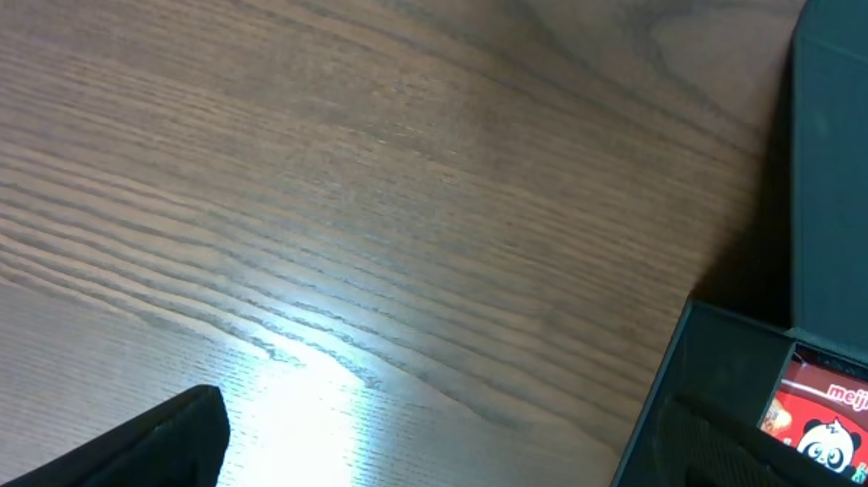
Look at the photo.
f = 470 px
Input: What's the distance from the claw tips to the red packet in mm? No need to be exact.
Output: 226 millimeters
